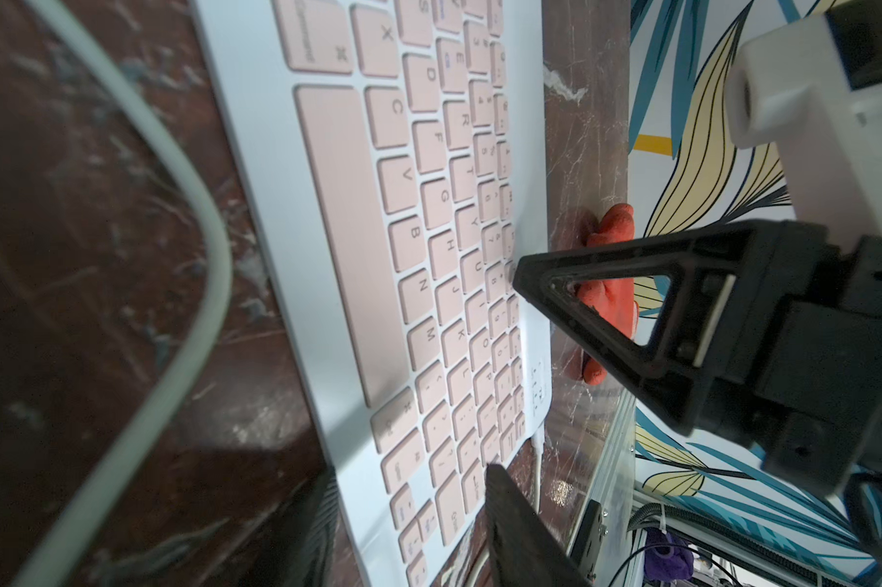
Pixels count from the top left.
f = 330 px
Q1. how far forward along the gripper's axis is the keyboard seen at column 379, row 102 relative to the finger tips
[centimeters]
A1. 4.4 centimeters

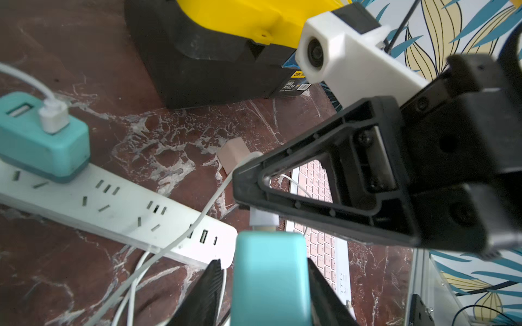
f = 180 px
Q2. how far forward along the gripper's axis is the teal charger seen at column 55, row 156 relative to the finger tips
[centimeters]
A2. 4.2 centimeters

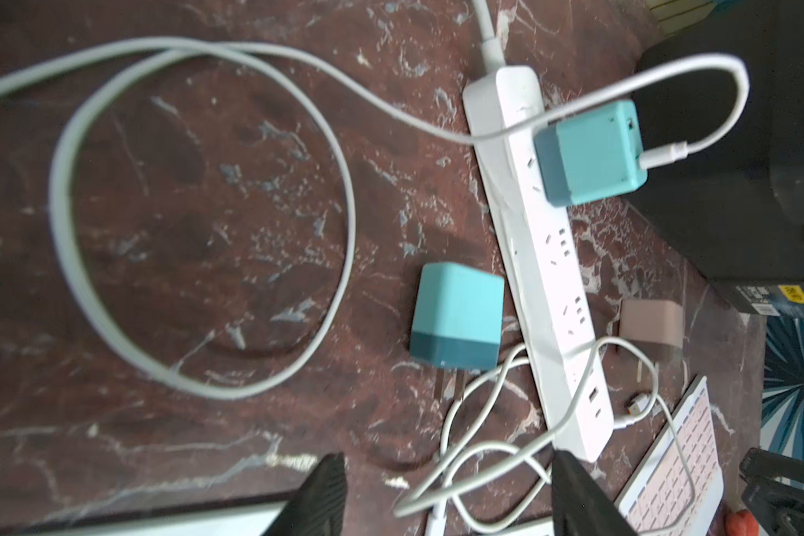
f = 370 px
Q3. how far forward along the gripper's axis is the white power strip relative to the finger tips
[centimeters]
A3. 14.0 centimeters

